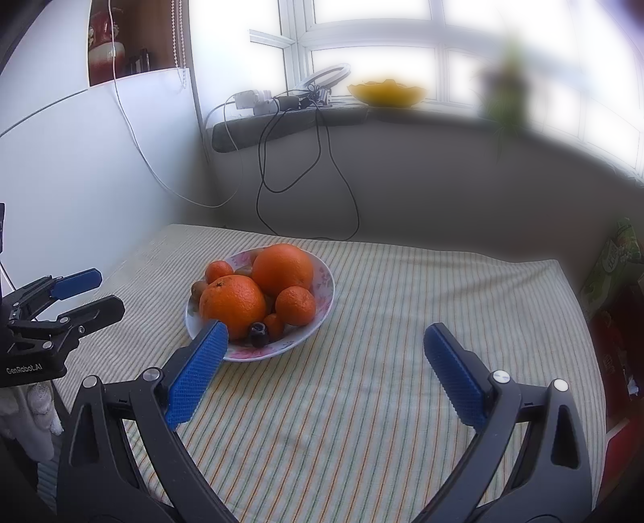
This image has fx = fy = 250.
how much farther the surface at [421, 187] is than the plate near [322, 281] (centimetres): 20.4
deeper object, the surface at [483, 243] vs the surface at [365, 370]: surface at [483, 243]
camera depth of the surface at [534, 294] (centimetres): 24.2
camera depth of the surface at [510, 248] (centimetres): 48.5
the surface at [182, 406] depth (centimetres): 6.1
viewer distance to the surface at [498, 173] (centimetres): 40.5
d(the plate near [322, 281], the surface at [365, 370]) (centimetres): 11.5
